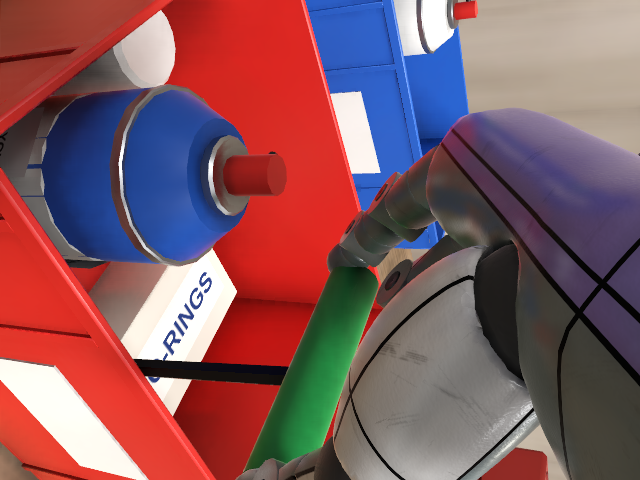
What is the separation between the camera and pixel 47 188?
20.4 centimetres

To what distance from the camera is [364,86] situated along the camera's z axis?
54.0 cm

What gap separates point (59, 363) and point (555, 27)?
0.96 m

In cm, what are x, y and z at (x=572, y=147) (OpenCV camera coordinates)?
(4.1, -1.5, 9.8)

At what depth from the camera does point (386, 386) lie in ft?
0.31

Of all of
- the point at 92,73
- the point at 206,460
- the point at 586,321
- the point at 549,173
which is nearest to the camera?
the point at 586,321

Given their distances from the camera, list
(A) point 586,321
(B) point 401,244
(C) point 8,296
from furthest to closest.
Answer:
(B) point 401,244
(C) point 8,296
(A) point 586,321

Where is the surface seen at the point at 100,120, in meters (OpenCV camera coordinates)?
(-0.072, -0.039, 0.199)

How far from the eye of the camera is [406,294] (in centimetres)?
9.8

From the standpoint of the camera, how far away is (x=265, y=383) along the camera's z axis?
0.20 m

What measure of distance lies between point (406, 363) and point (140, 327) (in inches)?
11.80

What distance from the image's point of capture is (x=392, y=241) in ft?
0.62

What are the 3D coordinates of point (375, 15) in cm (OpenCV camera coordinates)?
(4.5, -18.2, 49.2)

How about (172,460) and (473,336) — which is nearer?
(473,336)

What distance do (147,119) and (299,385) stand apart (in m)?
0.10

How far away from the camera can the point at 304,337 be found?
0.19m

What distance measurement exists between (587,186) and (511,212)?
0.044 ft

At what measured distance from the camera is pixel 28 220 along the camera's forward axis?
178mm

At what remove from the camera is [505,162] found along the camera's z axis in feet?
0.34

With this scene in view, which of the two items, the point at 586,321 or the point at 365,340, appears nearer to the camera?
the point at 586,321

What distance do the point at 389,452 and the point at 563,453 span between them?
0.03m

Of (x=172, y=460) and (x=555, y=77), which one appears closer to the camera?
(x=172, y=460)

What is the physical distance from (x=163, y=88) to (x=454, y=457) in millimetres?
160
